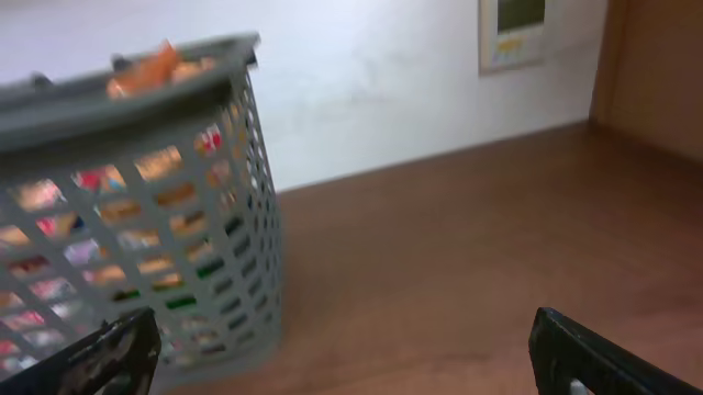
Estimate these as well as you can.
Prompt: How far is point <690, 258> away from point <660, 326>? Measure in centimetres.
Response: Approximately 11.0 cm.

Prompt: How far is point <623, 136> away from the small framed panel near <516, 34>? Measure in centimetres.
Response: Approximately 25.7 cm.

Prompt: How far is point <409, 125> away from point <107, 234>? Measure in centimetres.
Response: Approximately 52.1 cm.

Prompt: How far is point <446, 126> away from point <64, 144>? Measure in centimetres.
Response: Approximately 58.7 cm.

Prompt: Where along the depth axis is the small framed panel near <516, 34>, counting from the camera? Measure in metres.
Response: Approximately 0.593 m.

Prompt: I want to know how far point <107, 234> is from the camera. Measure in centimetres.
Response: Approximately 22.8 cm.

